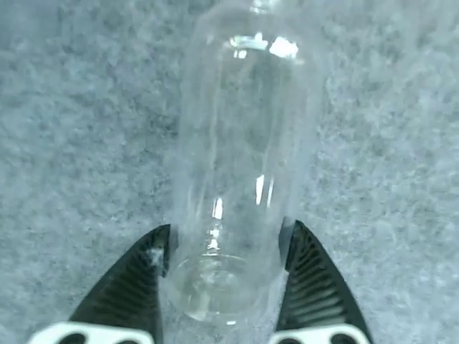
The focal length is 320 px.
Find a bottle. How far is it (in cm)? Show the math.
Position in the image: (254, 77)
Edges: (177, 155), (297, 166)
Size in the image = sqrt((297 - 177)^2 + (166 - 155)^2) = 121 px
Actual size ≈ 4.7 cm
Distance from the camera = focal length * actual size / size in the image = 320 * 4.7 / 121 = 12.4 cm
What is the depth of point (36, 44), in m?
0.109
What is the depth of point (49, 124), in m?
0.116
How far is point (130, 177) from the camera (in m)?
0.124
